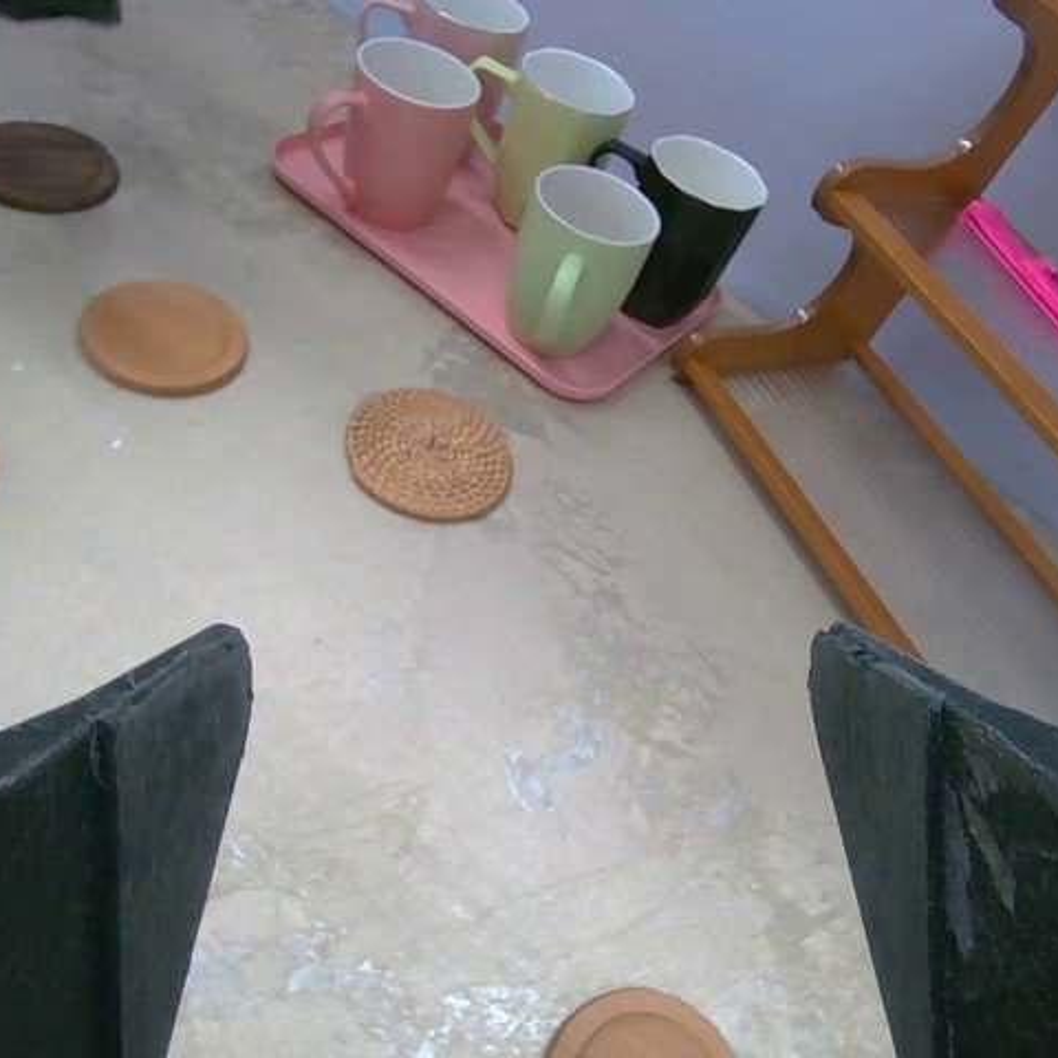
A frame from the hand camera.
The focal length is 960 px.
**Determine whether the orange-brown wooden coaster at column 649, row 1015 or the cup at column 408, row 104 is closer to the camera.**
orange-brown wooden coaster

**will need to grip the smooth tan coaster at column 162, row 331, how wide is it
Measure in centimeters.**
8.9

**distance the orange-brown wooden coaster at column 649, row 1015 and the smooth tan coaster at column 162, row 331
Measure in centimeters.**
43.6

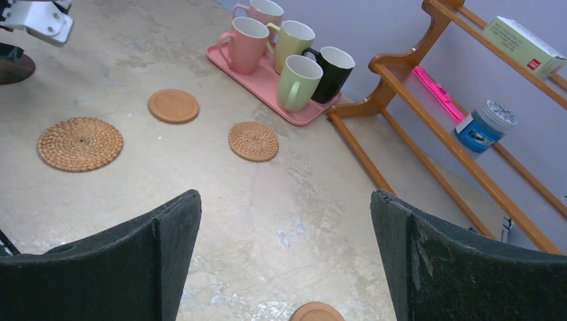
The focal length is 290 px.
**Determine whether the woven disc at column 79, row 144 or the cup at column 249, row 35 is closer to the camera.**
woven disc

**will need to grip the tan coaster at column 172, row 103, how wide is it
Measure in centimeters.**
8.9

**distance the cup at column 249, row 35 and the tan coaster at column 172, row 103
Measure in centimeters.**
21.3

